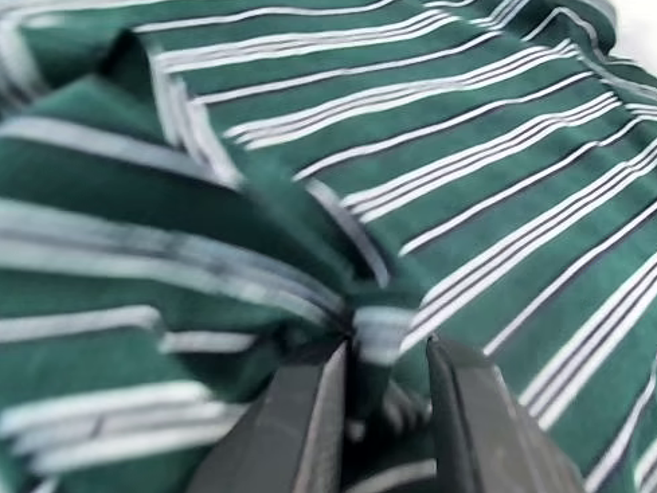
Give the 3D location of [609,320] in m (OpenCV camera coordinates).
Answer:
(0.085, 0.022, 0.114)

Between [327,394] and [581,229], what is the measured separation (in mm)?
120

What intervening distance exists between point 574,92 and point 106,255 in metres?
0.213

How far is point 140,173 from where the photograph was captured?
0.305 ft

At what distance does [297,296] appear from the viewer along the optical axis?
0.095m

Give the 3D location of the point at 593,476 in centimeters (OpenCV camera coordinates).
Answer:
(6.1, 5.2, 8.1)

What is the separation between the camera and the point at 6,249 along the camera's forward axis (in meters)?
0.081

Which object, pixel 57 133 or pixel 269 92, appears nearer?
pixel 57 133

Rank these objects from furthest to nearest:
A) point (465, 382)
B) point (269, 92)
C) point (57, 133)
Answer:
1. point (269, 92)
2. point (57, 133)
3. point (465, 382)

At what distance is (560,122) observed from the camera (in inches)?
7.08

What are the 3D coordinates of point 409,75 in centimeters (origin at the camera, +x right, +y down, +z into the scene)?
(3.2, -6.7, 16.9)

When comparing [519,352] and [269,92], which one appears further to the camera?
[269,92]

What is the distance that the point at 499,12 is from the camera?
0.261 meters

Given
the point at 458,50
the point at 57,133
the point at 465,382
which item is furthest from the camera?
the point at 458,50

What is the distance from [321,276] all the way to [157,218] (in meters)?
0.037

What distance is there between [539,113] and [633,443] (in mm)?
141

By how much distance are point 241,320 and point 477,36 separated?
18.8 cm

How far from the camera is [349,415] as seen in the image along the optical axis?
3.36 inches

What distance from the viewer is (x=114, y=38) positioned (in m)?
0.117

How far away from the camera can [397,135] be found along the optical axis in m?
0.145

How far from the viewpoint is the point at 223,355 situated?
86mm

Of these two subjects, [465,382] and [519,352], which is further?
[519,352]

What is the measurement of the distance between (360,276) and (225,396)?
4.3cm
